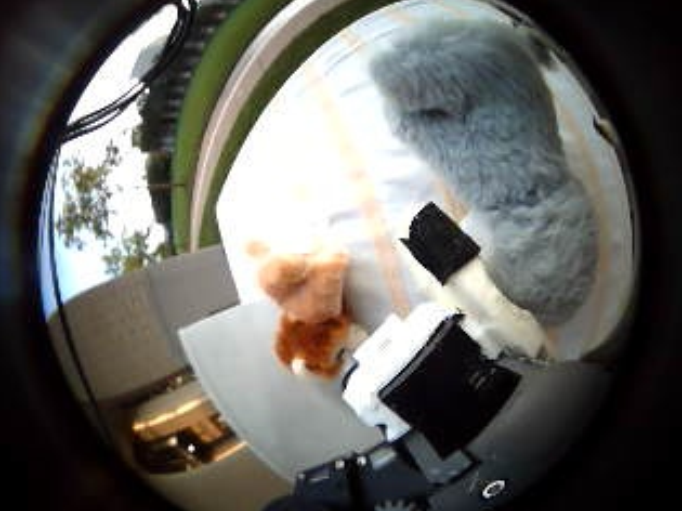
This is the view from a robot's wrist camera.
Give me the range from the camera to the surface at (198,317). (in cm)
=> about 96.4 centimetres
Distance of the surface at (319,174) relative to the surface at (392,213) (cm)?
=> about 8.3 centimetres
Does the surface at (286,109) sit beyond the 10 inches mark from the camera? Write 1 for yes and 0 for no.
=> 0
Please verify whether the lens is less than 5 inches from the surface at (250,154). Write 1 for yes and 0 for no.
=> 0
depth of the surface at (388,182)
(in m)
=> about 0.115 metres
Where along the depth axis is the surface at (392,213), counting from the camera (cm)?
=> about 12.0 centimetres
